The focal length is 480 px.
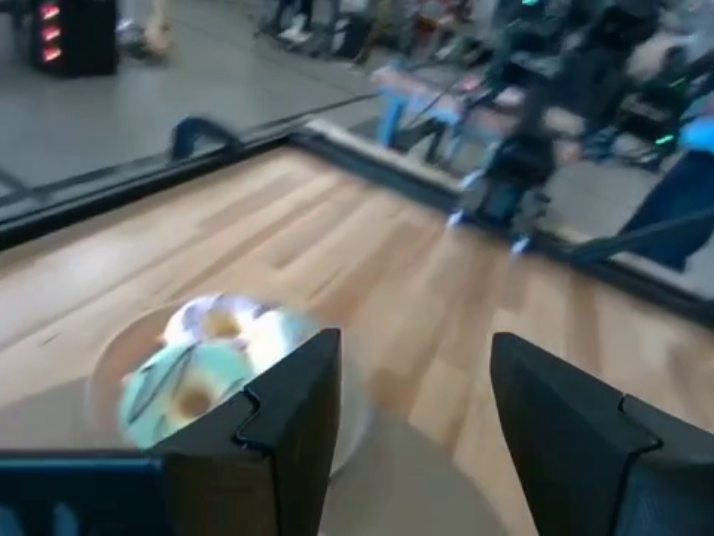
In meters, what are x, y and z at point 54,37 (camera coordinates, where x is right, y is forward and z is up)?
(-2.060, 3.381, 1.568)

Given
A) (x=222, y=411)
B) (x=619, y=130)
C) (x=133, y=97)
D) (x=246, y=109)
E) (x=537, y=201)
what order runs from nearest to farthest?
(x=222, y=411)
(x=619, y=130)
(x=537, y=201)
(x=133, y=97)
(x=246, y=109)

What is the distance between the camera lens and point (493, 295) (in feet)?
1.96

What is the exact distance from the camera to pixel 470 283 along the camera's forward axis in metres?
0.61

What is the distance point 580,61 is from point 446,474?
407 mm

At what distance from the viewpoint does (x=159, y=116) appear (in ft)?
11.45

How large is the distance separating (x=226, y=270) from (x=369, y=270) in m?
0.16

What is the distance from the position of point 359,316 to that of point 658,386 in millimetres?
354

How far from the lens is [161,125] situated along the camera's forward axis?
10.998ft

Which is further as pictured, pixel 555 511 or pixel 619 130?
pixel 619 130

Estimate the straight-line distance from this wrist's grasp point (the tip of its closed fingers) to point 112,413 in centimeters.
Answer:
26.0

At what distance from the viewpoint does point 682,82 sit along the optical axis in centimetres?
46.7

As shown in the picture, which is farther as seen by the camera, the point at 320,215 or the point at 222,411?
the point at 320,215

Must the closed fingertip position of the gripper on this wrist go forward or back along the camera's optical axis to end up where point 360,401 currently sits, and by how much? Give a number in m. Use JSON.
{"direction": "forward", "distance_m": 0.258}

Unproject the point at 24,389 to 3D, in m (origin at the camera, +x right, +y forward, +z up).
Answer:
(-0.216, 0.322, -0.079)

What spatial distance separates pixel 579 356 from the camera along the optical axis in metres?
0.53

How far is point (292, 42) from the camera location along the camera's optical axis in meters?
5.73

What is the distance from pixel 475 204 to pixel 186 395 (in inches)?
23.67

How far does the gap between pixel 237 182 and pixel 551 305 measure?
0.45m

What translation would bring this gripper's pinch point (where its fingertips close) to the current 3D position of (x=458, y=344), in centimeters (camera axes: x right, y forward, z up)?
(8.8, 37.8, -5.8)

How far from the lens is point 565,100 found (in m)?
0.48

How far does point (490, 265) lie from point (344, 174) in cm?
29.1

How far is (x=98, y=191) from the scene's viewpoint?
1.710 feet

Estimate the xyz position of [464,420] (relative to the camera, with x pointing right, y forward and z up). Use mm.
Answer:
(91, 398, -128)

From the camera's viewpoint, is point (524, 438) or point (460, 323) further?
point (460, 323)

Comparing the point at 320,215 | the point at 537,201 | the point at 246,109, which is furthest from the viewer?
the point at 246,109

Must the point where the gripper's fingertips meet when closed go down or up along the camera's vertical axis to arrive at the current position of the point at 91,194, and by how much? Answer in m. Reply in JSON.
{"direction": "up", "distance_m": 0.096}
